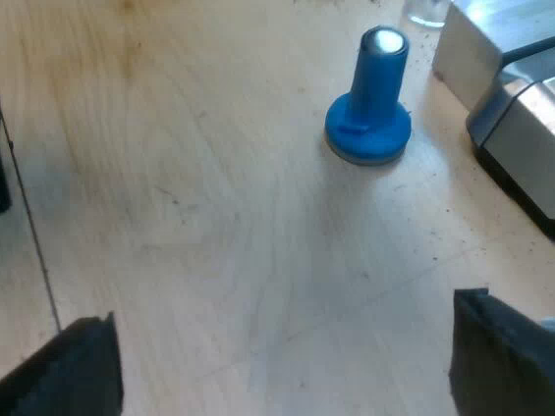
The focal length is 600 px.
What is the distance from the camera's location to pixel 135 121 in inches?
14.44

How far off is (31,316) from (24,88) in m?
0.160

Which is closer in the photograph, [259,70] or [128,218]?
[128,218]

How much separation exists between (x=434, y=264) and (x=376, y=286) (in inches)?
1.36

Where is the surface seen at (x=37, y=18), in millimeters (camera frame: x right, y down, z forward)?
(-166, -132, 419)

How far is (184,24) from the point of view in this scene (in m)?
0.420

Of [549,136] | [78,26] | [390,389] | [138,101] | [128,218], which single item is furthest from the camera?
[78,26]

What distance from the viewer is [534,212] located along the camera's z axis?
13.21 inches

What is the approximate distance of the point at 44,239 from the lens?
0.317m

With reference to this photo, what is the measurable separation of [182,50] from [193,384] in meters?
0.229

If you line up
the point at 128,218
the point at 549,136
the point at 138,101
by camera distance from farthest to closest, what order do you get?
1. the point at 138,101
2. the point at 128,218
3. the point at 549,136

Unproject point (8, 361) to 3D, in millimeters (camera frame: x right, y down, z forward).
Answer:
(-125, 71, 279)

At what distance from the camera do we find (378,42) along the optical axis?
0.308 meters

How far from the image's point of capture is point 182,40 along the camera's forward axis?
1.347 feet

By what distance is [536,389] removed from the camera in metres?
0.081

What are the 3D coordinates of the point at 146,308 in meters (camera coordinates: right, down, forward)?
(-0.064, 0.050, 0.296)

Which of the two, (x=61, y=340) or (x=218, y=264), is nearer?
(x=61, y=340)

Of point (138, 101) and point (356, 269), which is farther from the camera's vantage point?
point (138, 101)

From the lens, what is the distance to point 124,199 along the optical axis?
0.333 m

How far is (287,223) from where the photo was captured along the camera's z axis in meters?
0.328

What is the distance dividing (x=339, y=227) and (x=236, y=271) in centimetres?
6.2

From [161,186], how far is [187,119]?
0.175 feet

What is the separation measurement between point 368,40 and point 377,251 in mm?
110
